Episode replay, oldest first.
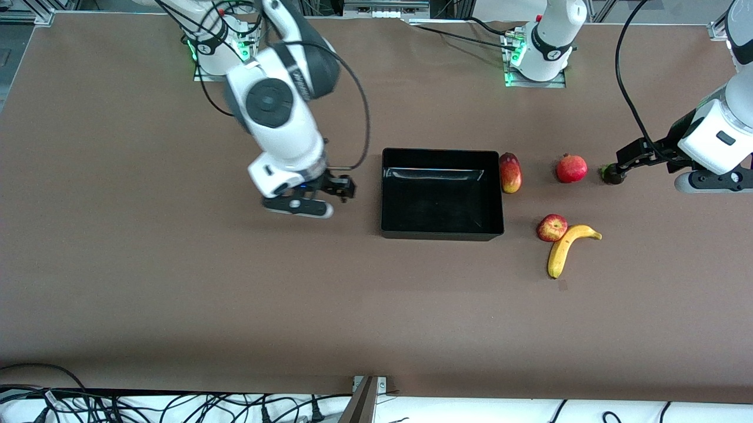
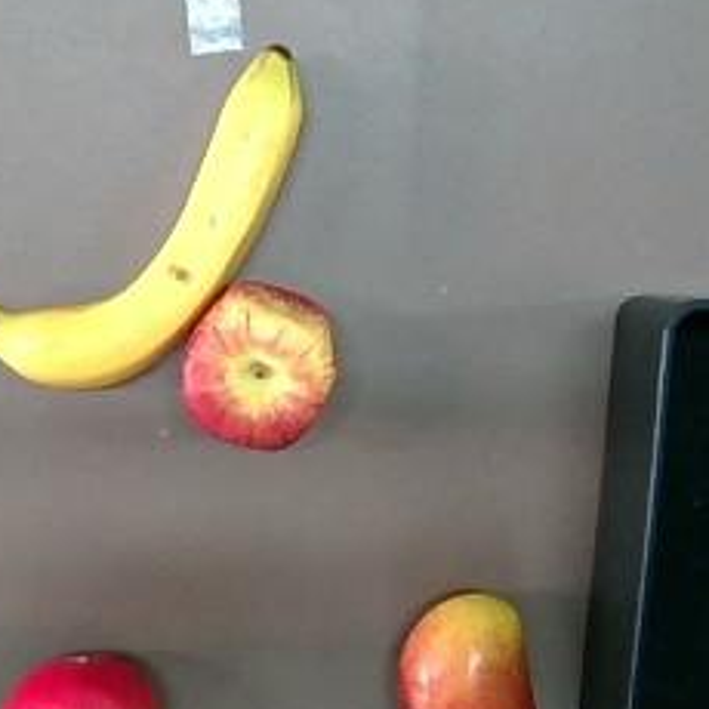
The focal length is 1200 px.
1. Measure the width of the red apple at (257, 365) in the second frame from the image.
6.4 cm
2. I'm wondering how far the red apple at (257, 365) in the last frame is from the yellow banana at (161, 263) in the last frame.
6.5 cm
